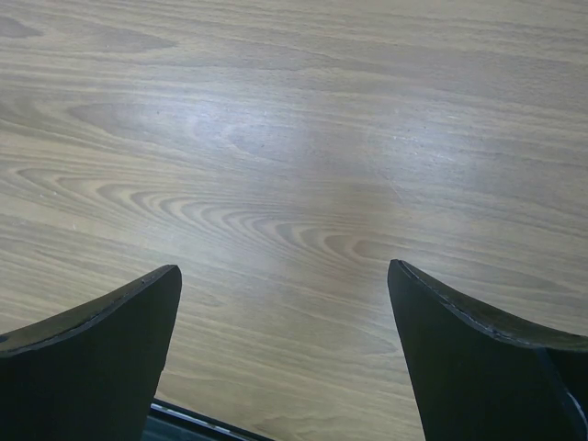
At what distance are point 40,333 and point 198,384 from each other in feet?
0.932

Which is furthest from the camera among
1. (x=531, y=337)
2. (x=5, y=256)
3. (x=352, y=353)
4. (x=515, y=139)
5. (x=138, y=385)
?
(x=5, y=256)

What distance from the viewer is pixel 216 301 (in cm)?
31.8

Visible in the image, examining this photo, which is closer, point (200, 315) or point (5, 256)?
point (200, 315)

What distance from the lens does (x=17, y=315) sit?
0.367 metres

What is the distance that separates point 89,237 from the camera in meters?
0.337

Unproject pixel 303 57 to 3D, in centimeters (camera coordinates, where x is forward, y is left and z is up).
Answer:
(27.7, -0.6, 12.7)

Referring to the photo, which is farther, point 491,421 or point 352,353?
point 352,353

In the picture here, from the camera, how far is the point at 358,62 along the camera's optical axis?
269mm

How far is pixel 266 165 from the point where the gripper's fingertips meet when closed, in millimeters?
160

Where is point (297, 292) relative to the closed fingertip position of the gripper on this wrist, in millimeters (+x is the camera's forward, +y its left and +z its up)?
(152, -6, -38)

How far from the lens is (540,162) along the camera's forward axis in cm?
25.2

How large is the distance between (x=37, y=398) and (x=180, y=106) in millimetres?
273

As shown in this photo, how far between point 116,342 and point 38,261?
32.9 centimetres

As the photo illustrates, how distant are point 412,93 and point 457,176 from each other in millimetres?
70

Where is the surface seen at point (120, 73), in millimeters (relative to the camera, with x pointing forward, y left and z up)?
(310, 151, 130)

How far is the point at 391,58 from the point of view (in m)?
0.264

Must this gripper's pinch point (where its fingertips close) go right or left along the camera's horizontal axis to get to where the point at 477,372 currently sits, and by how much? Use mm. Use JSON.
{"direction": "right", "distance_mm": 44}

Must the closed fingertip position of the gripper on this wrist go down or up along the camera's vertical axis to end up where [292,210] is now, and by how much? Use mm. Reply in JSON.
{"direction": "up", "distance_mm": 29}

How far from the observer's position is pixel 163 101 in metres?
0.305

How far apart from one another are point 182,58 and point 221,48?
3.5 cm

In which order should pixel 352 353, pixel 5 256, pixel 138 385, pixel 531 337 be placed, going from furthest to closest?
pixel 5 256 → pixel 352 353 → pixel 138 385 → pixel 531 337

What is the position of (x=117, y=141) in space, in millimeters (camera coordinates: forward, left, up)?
(319, 158, 72)

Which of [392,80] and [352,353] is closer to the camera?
[392,80]

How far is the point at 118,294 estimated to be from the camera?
0.350 ft

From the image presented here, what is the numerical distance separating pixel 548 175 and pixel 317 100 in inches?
6.85

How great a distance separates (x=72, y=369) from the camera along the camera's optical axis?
0.256 feet
